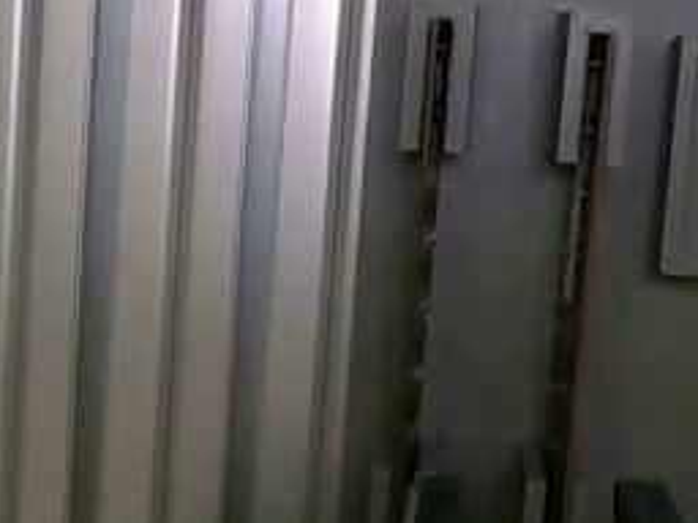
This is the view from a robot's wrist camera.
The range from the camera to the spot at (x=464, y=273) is 267 mm.
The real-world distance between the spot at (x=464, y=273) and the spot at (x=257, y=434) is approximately 68 mm.
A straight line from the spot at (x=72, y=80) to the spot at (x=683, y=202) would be 153 mm long.
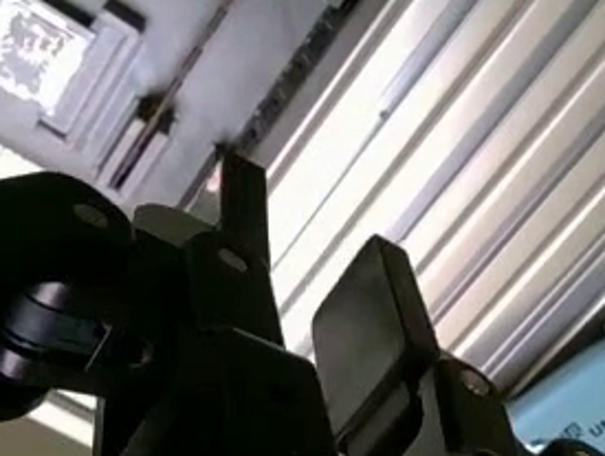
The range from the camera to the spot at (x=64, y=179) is 109 mm.
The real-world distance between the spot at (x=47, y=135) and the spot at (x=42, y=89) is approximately 20 mm.
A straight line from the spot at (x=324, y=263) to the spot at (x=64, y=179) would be 287 mm long.
